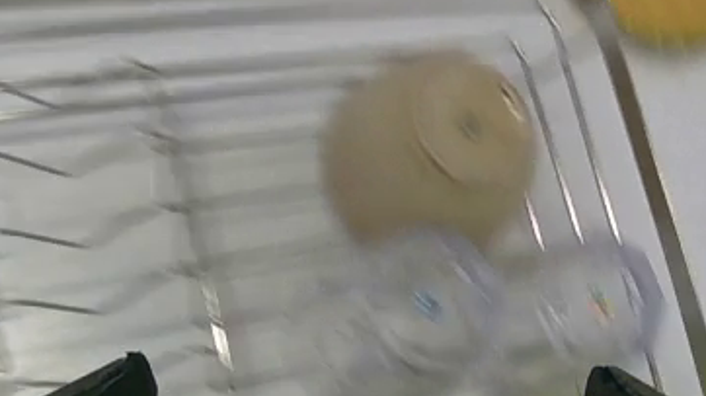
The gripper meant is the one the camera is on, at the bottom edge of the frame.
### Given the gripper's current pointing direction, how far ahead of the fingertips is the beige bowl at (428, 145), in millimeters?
198 millimeters along the approach axis.

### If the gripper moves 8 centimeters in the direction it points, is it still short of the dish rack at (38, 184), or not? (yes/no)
Yes

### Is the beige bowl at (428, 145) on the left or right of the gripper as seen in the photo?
I'm going with right.

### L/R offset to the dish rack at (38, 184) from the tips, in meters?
0.175 meters to the left, more or less.

